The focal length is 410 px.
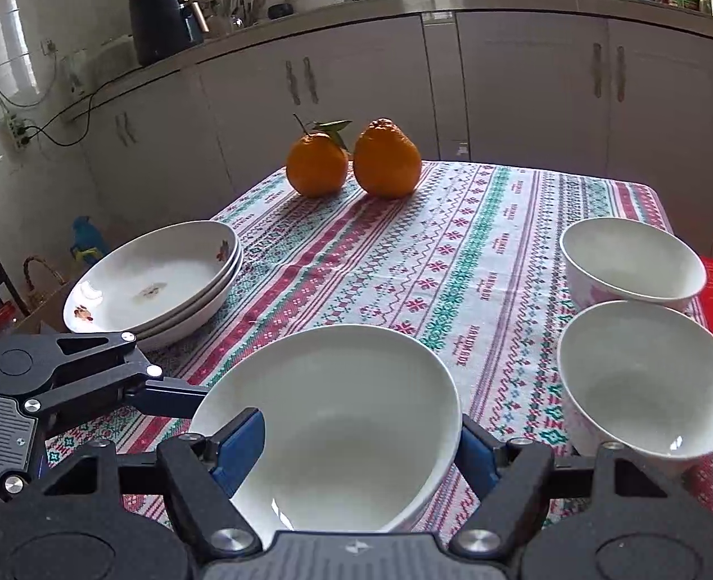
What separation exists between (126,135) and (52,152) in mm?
411

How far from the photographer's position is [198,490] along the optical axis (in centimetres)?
6.8

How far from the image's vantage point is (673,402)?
7.18 inches

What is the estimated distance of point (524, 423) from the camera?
0.217 metres

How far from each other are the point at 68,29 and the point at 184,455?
2233 mm

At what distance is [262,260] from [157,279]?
114mm

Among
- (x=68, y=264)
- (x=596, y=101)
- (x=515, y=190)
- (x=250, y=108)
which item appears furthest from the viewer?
(x=68, y=264)

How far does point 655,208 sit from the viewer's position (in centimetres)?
39.4

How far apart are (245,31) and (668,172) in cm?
124.7

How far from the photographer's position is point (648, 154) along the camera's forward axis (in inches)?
33.88

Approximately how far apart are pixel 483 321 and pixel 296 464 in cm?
18.3

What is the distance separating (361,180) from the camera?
1.590 feet

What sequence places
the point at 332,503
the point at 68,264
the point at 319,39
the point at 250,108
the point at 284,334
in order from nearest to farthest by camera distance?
the point at 332,503
the point at 284,334
the point at 319,39
the point at 250,108
the point at 68,264

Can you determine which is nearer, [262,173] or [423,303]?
[423,303]

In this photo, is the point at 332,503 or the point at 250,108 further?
the point at 250,108

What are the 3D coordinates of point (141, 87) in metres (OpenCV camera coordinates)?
(-0.800, -0.776, 1.294)

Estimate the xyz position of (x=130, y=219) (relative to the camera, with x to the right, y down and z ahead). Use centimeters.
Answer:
(-107.2, -35.1, 177.7)

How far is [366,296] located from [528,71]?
2.898 ft

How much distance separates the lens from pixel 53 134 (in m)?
1.422

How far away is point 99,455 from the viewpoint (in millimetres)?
75

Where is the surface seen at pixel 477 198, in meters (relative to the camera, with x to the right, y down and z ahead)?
(0.140, -0.107, 0.465)

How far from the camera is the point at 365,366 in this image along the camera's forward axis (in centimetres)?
17.1
